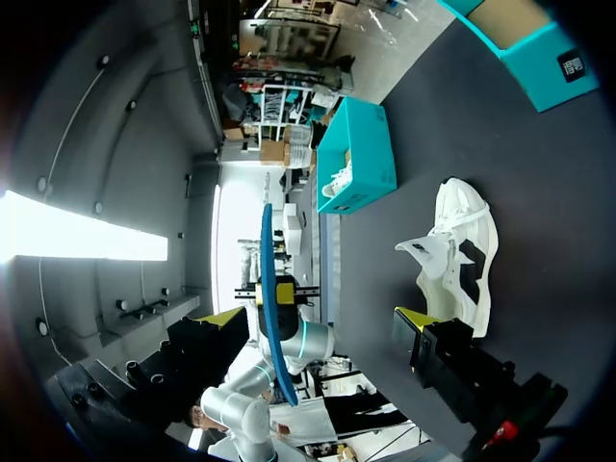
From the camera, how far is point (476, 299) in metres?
0.230

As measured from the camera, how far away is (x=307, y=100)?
122.55 inches

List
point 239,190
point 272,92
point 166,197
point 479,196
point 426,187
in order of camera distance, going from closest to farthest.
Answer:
point 479,196 < point 426,187 < point 272,92 < point 166,197 < point 239,190

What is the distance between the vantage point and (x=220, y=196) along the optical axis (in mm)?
4503

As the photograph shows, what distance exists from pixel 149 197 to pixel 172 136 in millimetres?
1476

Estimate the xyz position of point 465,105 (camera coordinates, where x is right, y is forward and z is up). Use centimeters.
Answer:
(28.1, 25.5, 25.7)

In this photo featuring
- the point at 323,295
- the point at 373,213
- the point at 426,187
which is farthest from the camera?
the point at 323,295

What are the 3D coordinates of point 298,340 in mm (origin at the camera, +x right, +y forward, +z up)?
(-49, 401, -226)

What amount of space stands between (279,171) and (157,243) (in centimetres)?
352.4

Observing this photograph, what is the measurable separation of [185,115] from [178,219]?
2.389 meters

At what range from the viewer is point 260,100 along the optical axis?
2.839 m

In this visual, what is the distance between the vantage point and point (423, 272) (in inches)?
11.05

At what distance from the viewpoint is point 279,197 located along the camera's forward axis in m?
4.692

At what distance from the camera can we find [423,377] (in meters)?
0.061

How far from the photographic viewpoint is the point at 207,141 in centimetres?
399.8

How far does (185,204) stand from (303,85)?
3.865 metres

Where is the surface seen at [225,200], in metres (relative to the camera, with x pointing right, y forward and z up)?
(-2.346, 4.519, 0.894)

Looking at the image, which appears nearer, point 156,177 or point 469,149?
point 469,149

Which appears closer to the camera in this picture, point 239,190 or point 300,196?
point 300,196

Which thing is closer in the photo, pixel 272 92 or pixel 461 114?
pixel 461 114

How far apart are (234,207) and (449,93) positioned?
489.0cm

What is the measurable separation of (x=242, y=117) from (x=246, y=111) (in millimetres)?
225

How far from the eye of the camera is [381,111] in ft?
1.768
